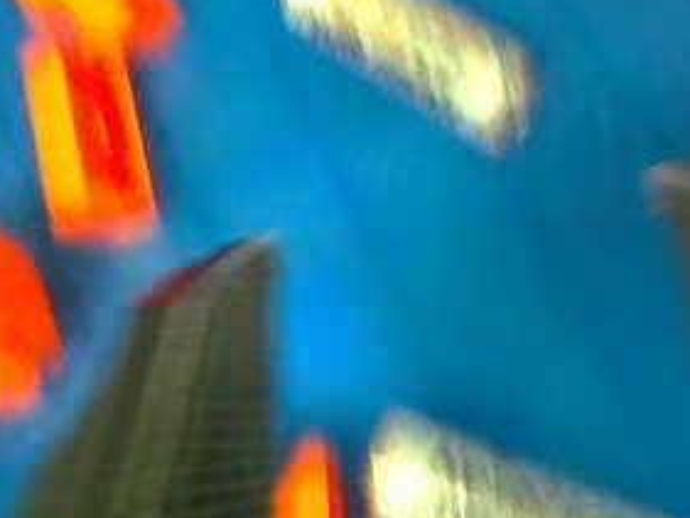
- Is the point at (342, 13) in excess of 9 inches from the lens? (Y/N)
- N.
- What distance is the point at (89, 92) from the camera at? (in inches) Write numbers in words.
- Seven inches.
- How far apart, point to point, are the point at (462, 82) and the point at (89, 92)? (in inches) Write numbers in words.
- Three inches.
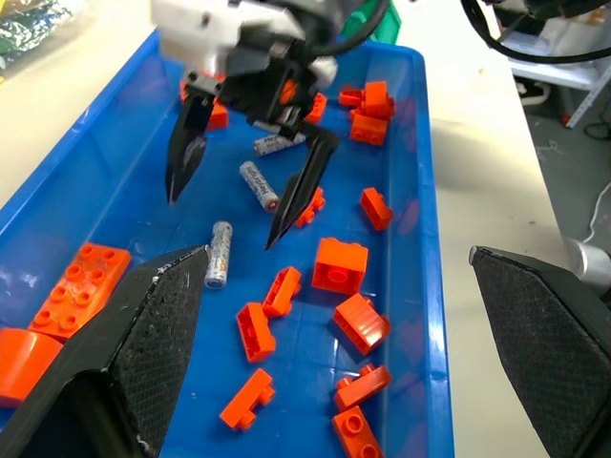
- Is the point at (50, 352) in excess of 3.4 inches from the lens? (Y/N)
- Y.
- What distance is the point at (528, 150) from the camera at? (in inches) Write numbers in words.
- Fifteen inches.
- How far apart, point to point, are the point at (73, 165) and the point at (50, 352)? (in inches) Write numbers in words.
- Four inches.
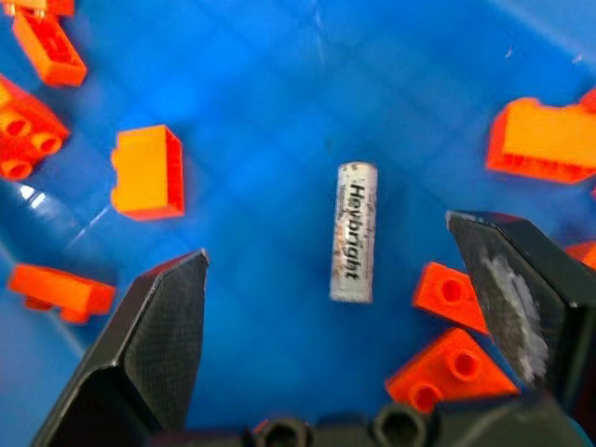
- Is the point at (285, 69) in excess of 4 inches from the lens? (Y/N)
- Y.
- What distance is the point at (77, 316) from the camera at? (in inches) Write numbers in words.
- Five inches.
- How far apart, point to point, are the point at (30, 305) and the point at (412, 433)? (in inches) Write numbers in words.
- Five inches.
